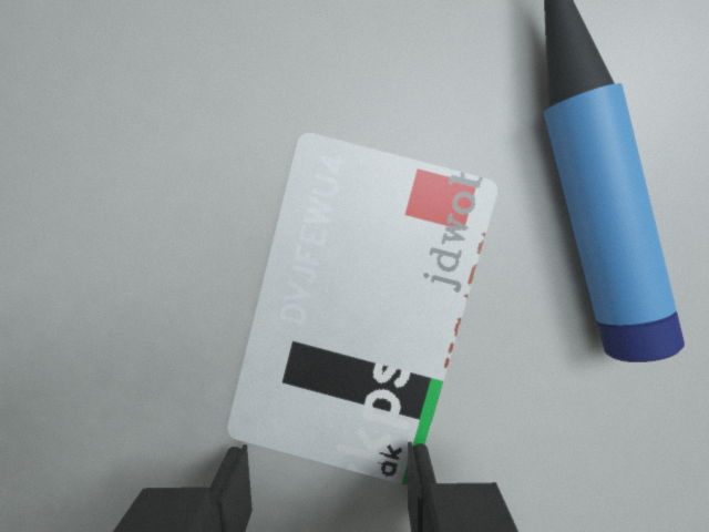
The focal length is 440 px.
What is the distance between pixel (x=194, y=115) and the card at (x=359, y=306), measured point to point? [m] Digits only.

0.067

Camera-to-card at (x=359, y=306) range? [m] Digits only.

0.119

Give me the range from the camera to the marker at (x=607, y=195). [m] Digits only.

0.100

